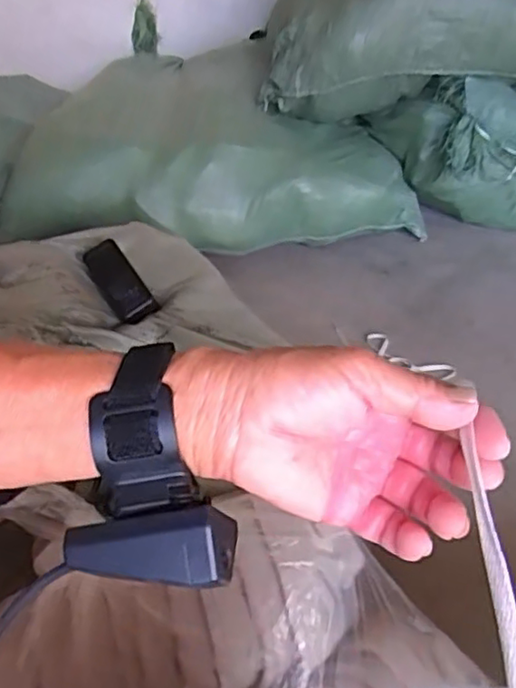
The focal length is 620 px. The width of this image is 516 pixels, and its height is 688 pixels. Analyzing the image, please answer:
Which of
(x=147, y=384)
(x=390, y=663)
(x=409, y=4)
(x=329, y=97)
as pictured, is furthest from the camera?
(x=329, y=97)

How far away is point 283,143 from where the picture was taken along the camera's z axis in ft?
4.581

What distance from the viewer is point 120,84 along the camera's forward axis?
1797 millimetres

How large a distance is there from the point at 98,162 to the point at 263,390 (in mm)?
1172

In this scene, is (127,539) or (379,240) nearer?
(127,539)

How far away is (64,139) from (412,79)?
0.766 m

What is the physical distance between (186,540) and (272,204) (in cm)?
111.5

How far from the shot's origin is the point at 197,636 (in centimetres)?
50.1

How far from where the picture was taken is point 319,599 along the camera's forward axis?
20.06 inches

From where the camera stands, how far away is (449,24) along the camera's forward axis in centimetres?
119.7

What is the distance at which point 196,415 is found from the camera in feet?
0.893

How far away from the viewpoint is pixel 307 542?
0.525 metres

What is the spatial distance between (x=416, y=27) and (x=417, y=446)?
1.167 m

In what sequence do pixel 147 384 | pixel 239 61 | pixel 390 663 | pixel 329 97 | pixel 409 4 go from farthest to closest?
pixel 239 61
pixel 329 97
pixel 409 4
pixel 390 663
pixel 147 384

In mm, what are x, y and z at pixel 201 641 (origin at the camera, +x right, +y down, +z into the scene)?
(-42, 227, 500)

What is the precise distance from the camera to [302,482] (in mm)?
277

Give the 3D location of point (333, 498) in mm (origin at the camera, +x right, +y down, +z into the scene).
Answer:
(35, 70, 290)

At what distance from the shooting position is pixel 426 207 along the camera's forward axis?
1.463 metres

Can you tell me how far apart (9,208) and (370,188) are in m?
0.798

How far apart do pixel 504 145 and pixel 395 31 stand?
1.067 ft

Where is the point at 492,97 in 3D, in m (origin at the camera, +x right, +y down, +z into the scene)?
(0.485, -0.510, 1.235)

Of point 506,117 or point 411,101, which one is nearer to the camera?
point 506,117
